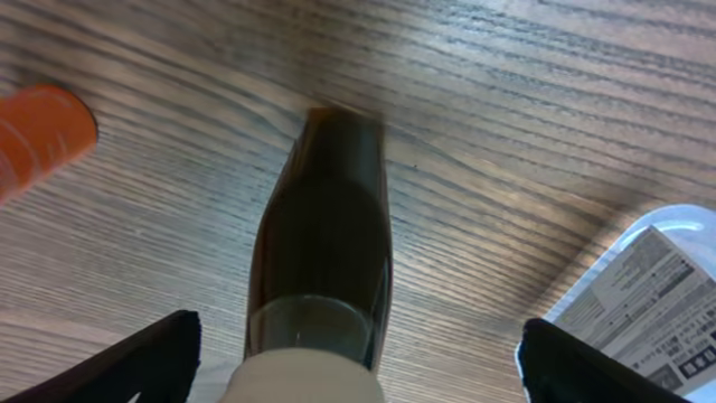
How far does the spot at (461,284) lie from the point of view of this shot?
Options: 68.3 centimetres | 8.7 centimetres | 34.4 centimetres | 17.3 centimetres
17.3 centimetres

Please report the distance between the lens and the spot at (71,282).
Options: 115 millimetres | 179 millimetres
179 millimetres

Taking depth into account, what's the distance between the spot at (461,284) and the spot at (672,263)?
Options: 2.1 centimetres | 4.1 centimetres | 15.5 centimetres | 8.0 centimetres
8.0 centimetres

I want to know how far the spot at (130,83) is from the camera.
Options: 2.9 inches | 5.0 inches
5.0 inches

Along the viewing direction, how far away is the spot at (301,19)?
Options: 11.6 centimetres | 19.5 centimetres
11.6 centimetres

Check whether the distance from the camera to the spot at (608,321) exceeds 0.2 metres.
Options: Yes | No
No

